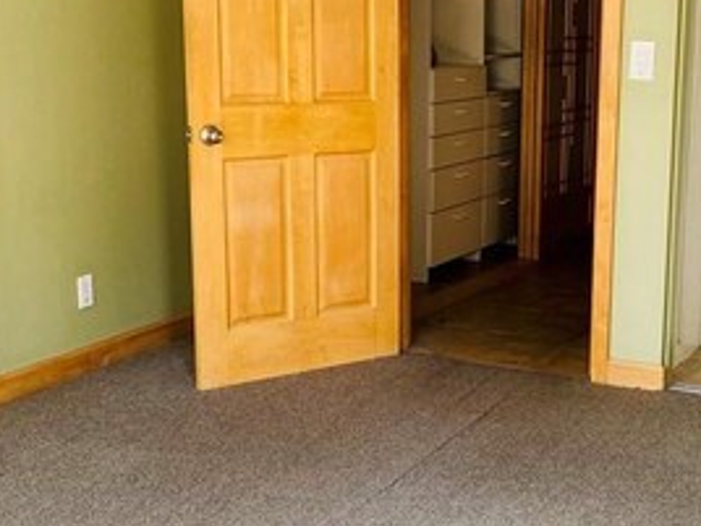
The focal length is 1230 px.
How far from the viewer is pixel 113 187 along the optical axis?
4.66 metres

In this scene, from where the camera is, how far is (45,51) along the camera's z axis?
4.30 meters

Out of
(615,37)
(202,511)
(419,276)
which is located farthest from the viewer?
(419,276)

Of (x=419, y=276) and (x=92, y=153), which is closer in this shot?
(x=92, y=153)

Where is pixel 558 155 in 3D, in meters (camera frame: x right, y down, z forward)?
(1.19, -0.61, 6.92)

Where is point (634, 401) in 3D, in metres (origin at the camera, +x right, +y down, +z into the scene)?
(0.99, 0.48, 4.18)

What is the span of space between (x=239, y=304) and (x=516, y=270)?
7.44ft

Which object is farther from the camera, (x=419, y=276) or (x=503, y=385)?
(x=419, y=276)

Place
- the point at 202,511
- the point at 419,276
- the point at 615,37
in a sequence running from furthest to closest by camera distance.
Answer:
the point at 419,276 > the point at 615,37 > the point at 202,511

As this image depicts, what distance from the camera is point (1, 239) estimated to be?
4.19 meters

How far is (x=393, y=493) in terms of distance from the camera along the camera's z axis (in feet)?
11.3

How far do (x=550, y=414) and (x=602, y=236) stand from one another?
70 cm

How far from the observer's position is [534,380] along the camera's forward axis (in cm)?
442

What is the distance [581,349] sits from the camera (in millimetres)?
4817

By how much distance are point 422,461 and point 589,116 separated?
4047mm

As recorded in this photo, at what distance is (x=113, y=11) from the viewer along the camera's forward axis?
15.0 ft

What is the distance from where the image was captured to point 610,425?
3944 millimetres

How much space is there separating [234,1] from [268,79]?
29 cm

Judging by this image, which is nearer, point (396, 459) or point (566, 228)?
point (396, 459)

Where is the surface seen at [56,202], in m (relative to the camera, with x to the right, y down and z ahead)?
(-1.00, -0.21, 4.40)

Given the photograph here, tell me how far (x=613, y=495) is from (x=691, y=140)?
1.55 m

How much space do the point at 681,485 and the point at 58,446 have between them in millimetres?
1867

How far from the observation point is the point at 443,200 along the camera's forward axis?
6.06 meters
